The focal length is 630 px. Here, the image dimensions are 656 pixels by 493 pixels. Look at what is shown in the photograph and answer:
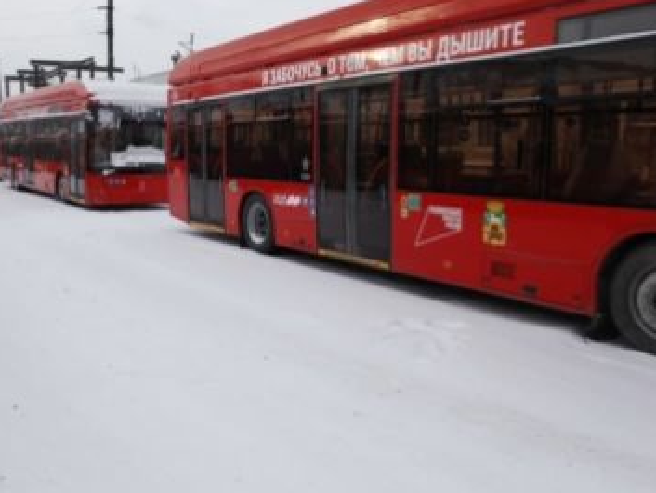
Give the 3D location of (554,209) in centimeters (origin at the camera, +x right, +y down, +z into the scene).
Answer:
(197, -33, 582)

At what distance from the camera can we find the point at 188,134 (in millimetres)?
11338

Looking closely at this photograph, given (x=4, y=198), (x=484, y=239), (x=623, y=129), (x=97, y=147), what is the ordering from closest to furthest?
(x=623, y=129)
(x=484, y=239)
(x=97, y=147)
(x=4, y=198)

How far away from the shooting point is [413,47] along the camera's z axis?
22.7 ft

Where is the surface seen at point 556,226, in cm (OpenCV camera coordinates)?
(199, -18, 583)

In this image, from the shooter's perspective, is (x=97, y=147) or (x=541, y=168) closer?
(x=541, y=168)

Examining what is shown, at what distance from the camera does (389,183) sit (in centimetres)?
735

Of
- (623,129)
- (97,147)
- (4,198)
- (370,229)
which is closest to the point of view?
(623,129)

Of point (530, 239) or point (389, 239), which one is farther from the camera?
point (389, 239)

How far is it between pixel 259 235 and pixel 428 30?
4.40 m

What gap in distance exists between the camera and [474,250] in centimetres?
651

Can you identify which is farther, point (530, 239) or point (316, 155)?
point (316, 155)

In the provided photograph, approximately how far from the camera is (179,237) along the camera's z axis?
11349 millimetres

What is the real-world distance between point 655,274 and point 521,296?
1.19 m

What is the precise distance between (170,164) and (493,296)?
7.16 m

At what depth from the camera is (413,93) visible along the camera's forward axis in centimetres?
695

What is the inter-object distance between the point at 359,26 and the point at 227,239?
513 cm

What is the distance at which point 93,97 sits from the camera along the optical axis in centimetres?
1466

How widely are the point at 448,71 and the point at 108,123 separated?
35.4 ft

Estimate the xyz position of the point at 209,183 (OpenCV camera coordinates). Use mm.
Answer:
(-2114, -1119, 10891)

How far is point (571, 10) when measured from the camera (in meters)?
5.60

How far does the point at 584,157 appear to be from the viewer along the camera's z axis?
5597 millimetres

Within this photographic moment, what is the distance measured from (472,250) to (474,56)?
1.89 metres
